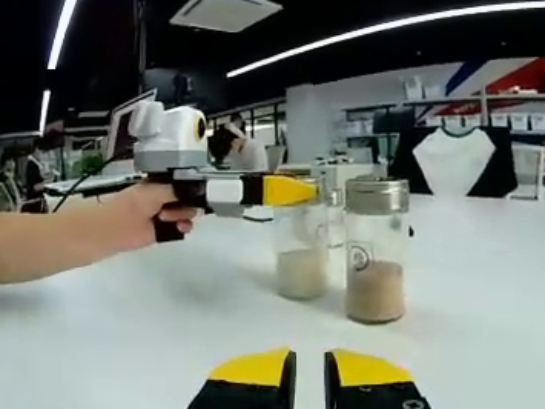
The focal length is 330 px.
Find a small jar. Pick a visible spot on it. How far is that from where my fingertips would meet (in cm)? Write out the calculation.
Where the fingertips would meet: at (336, 336), depth ≈ 12.8 cm
Small jar: at (376, 203), depth ≈ 25.0 cm
Ahead = object depth − fingertip depth = 25.0 − 12.8 = 12.2 cm
Right of the fingertips ≈ 4.1 cm
Down from the fingertips ≈ -5.6 cm
Total distance = √(ahead² + right² + down²) = √(12.2² + 4.1² + (-5.6)²) = 14.0 cm
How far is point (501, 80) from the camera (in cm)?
417.2
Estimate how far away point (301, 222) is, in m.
0.309
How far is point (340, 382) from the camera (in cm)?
8.4
